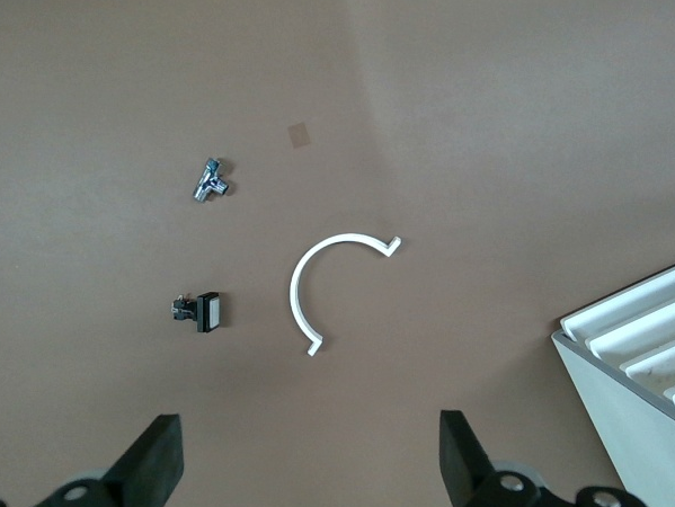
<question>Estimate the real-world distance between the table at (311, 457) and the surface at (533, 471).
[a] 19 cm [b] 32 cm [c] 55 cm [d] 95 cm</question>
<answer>b</answer>
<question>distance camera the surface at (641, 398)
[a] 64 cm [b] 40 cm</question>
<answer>b</answer>
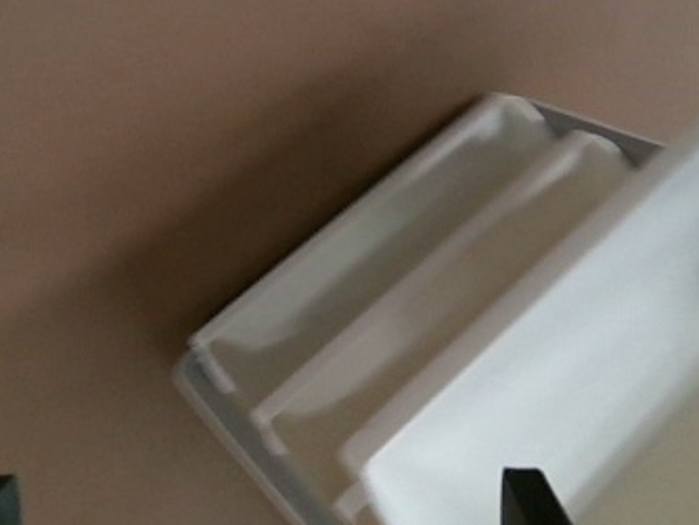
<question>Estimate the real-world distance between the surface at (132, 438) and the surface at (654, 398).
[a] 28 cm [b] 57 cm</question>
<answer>a</answer>
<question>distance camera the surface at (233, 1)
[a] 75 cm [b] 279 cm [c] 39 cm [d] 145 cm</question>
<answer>c</answer>
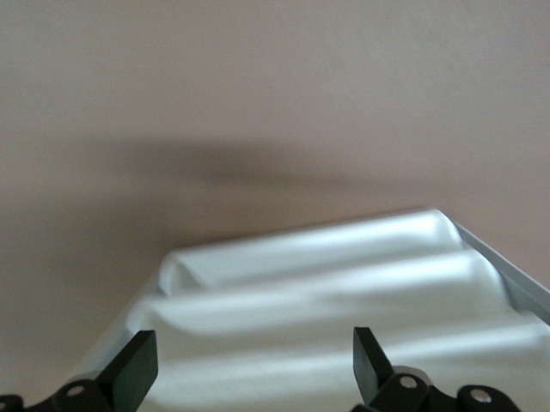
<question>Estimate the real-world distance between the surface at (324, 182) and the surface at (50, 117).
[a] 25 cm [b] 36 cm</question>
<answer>a</answer>
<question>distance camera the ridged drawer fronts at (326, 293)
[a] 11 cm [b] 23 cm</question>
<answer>b</answer>
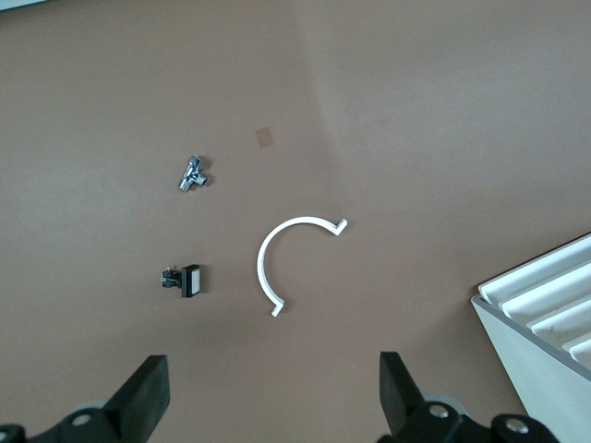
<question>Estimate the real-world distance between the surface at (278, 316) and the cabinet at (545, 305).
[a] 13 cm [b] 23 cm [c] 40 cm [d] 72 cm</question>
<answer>c</answer>
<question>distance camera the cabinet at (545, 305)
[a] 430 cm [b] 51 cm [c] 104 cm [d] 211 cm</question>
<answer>b</answer>
